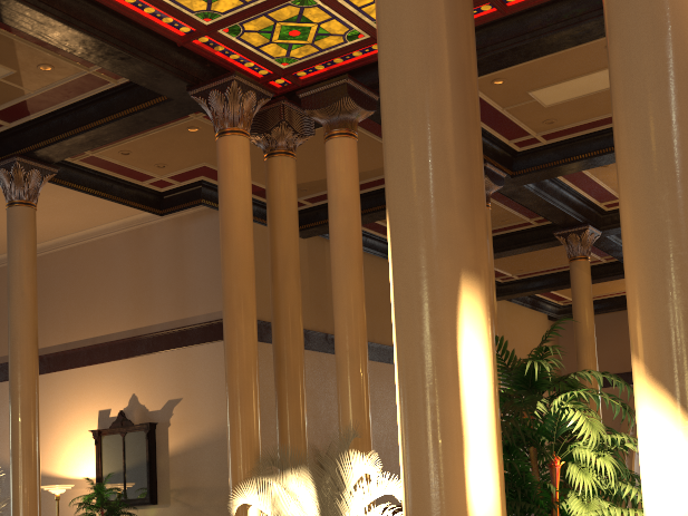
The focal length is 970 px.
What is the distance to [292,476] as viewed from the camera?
9.55 m

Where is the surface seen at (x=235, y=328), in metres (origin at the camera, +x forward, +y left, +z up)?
(9.93, 1.09, -0.72)

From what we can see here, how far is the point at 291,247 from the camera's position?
1088 cm

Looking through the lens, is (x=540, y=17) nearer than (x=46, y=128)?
Yes

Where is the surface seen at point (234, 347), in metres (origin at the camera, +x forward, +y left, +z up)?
(9.88, 1.10, -0.91)

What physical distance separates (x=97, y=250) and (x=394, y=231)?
1389cm

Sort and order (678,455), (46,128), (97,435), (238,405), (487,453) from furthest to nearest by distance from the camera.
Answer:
(97,435) → (46,128) → (238,405) → (487,453) → (678,455)

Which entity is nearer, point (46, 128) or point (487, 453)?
point (487, 453)

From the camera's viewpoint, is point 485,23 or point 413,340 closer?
point 413,340

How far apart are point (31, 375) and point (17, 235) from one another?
1735mm

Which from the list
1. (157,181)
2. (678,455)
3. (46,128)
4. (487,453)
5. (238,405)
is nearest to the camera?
(678,455)

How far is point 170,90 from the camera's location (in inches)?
421

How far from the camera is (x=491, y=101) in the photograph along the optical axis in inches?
481

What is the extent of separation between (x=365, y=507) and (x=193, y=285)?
647cm

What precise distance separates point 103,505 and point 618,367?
1512 centimetres

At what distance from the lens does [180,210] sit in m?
14.7

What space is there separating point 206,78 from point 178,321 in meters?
5.49

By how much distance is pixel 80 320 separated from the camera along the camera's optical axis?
54.3 feet

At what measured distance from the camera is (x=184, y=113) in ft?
36.9

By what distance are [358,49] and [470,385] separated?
25.7 ft

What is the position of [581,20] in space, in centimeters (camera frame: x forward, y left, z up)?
(981, -228, 227)

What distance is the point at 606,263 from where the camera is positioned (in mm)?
20835

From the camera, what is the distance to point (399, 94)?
3.45 meters
